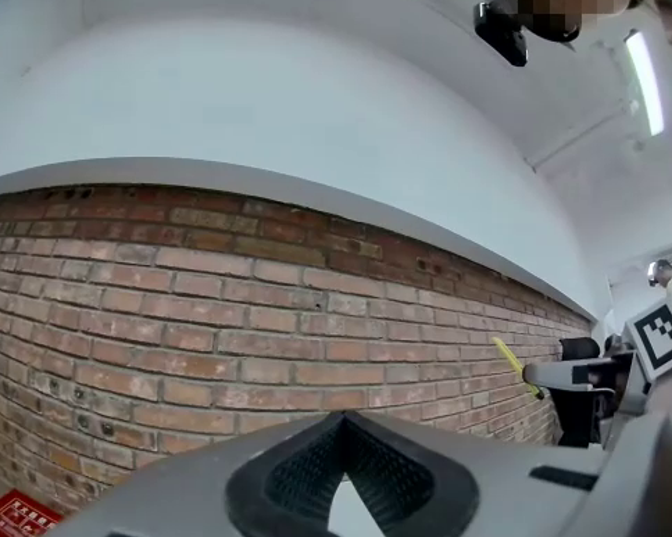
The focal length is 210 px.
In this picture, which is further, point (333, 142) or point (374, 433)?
point (333, 142)

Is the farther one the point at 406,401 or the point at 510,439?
the point at 510,439

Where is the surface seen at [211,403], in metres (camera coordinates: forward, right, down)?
(0.337, -0.261, 0.269)

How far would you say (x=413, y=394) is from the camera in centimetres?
49.0

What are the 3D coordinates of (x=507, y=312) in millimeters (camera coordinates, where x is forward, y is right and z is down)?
(775, 780, 175)

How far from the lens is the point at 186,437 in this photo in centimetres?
28.7

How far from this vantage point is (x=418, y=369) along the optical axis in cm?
52.4

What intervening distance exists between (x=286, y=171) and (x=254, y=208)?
158mm

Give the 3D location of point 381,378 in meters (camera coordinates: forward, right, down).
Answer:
(0.480, 0.117, 0.279)

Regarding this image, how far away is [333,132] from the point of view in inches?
20.92

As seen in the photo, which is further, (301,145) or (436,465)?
(301,145)

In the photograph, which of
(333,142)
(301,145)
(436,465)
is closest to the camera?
(436,465)

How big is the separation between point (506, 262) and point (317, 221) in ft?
2.382

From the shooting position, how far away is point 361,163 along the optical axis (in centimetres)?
52.1

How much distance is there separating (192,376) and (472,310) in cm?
88.7

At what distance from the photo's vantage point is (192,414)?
313 millimetres

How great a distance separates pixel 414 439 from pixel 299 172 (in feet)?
1.577

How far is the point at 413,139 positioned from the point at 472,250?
438mm

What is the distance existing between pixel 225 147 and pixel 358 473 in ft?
1.809

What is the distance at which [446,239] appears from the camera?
23.99 inches

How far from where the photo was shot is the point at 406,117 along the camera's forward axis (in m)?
0.731

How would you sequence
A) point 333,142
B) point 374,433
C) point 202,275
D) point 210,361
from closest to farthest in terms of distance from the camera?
point 374,433 → point 210,361 → point 202,275 → point 333,142

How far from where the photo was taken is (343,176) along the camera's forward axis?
480 mm
